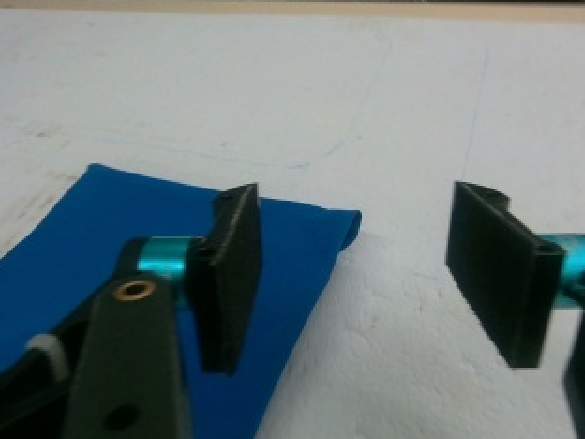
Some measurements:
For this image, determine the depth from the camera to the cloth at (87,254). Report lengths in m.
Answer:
I'd estimate 0.217m.
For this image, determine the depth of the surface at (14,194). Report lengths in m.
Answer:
I'd estimate 0.271m.
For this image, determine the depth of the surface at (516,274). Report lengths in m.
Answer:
I'd estimate 0.077m.
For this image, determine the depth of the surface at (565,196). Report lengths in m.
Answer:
I'd estimate 0.190m.
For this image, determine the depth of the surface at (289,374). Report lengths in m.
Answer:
I'd estimate 0.159m.
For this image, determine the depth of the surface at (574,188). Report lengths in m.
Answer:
I'd estimate 0.192m.
